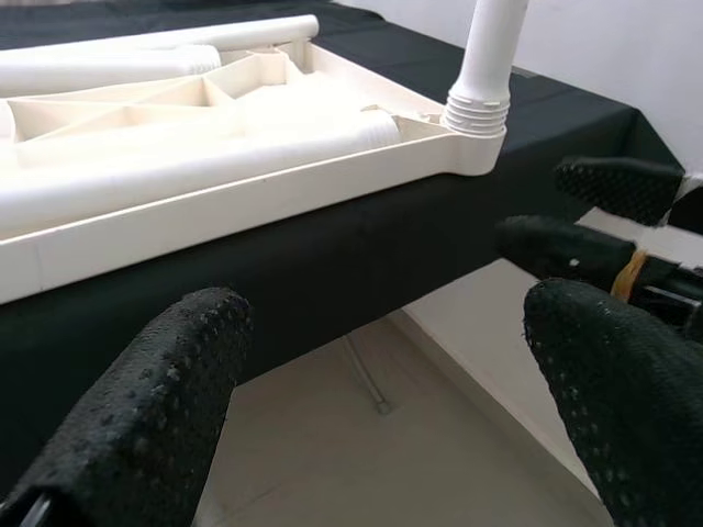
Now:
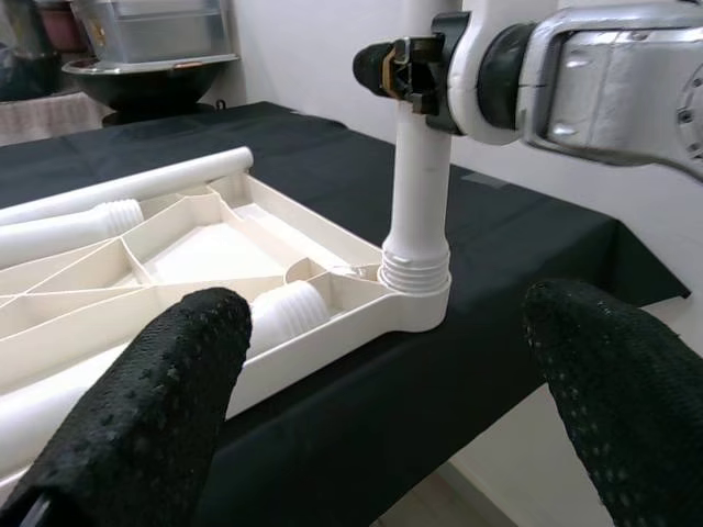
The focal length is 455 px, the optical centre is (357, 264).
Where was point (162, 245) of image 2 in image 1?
[232, 93]
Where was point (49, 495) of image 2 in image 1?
on the gripper
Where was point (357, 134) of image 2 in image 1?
[394, 25]
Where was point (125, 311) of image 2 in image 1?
[220, 130]
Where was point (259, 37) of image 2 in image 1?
out of view
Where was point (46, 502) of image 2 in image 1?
on the gripper
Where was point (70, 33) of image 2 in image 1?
out of view
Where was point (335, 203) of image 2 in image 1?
hidden
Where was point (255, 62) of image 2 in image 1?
out of view
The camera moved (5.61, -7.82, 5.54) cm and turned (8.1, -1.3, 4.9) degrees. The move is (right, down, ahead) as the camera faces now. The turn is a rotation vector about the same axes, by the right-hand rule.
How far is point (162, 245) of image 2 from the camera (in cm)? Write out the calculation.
In image 1: (232, 93)
Lens distortion: small
With the camera's turn undone = (232, 93) rotated by (-8.1, 1.3, -4.9) degrees = (237, 174)
Shift in x = 237 − 162 = 75 px
Pixels from centre = 237 − 357 = -120 px
Depth = (focal length × move right − pixels from centre × move ahead) / shift = (455 × 5.61 − (-120) × 5.54) / 75 = (2552.55 − (-664.8)) / 75 = 3217.35 / 75 = 42.9 cm
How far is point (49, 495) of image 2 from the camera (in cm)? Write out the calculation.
In image 1: it moves with the camera, so can't triangulate
Estimated depth ≈ 5.0 cm
